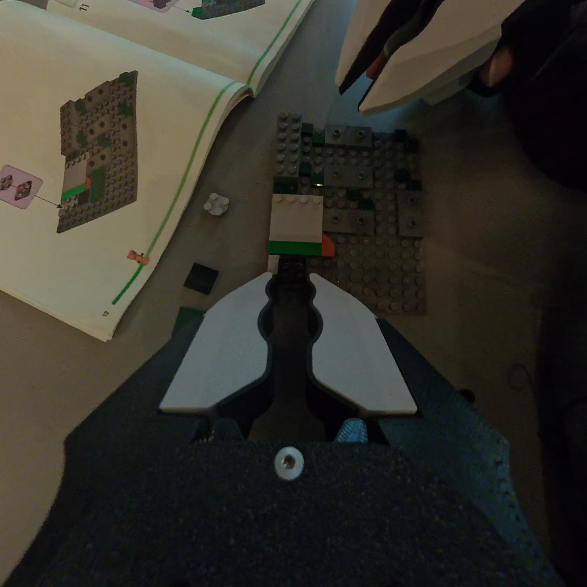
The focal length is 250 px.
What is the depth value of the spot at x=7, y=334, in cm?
14.1
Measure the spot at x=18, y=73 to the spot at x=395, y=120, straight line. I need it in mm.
256
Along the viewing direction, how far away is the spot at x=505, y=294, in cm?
15.4
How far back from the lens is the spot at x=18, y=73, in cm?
16.1
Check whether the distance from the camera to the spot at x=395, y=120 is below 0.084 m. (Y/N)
N
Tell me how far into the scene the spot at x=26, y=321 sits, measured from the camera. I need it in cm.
14.4
